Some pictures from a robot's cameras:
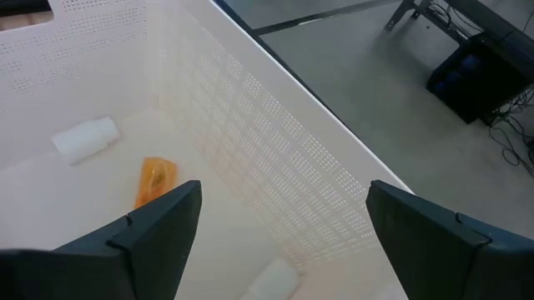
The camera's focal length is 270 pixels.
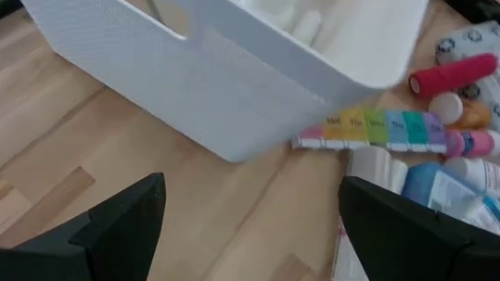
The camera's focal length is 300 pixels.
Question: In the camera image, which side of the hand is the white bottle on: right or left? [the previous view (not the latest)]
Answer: left

